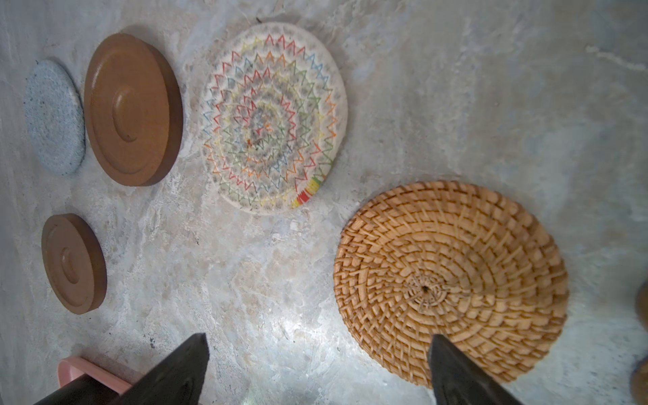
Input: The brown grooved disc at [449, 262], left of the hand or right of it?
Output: Right.
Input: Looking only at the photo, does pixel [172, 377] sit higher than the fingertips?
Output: No.
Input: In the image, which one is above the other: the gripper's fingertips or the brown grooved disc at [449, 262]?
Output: The brown grooved disc at [449, 262].
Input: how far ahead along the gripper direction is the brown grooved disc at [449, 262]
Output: 1.2 in.
